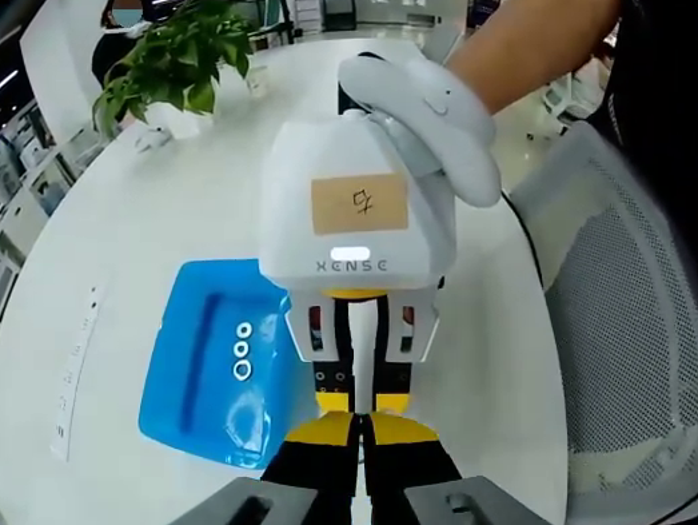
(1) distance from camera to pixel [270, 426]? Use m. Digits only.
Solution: 0.160
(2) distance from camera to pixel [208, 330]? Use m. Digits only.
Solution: 0.256
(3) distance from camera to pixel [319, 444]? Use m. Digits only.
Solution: 0.075
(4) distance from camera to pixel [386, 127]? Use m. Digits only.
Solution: 0.077
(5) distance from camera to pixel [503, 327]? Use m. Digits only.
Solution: 0.241
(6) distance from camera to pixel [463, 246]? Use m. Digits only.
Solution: 0.302
